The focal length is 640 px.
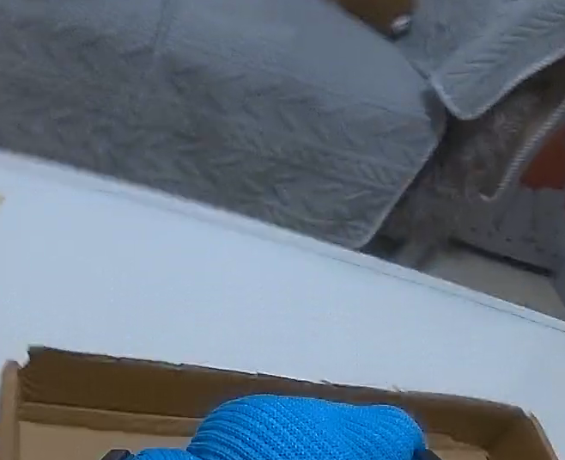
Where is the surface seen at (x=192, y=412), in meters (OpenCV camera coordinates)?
(-0.047, 0.094, 0.324)

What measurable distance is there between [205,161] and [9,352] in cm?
88.5

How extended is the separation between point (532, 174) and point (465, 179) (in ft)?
1.184

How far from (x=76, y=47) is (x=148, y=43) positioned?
0.123m

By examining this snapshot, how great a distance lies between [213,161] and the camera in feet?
3.962

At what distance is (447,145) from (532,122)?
0.651 ft

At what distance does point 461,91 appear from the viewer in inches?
46.52

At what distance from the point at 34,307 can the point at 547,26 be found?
3.572 feet

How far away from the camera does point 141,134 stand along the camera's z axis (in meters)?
1.152

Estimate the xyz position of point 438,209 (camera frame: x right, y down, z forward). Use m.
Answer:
(0.341, -0.050, 1.393)

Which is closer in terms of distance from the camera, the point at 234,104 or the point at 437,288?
the point at 437,288

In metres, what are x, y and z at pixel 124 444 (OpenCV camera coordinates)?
(-0.082, 0.109, 0.313)

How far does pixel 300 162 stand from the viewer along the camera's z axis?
1.232 meters

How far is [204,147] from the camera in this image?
118.7 cm

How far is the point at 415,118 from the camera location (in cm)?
121.8

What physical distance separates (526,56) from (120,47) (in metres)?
0.745

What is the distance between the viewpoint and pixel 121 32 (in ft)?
3.463

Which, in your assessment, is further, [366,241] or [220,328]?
[366,241]

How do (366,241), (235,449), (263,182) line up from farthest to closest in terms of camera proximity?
1. (366,241)
2. (263,182)
3. (235,449)

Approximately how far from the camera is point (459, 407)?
0.385 metres

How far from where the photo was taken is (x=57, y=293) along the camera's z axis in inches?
15.30

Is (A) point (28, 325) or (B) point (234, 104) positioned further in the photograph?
(B) point (234, 104)

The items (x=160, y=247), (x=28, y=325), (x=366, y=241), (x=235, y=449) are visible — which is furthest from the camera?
(x=366, y=241)
